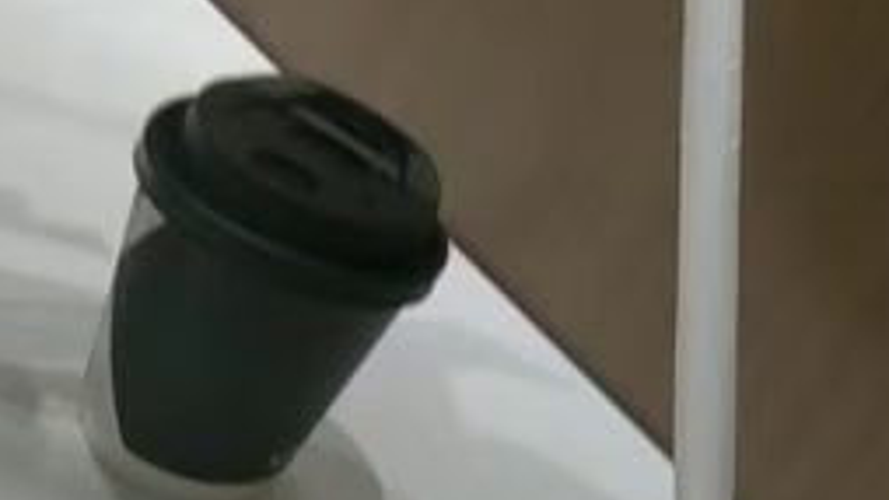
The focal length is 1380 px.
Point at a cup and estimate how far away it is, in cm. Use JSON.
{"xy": [281, 236], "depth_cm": 34.4}
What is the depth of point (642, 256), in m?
0.57
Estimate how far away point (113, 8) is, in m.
0.63
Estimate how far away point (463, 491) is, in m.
0.47
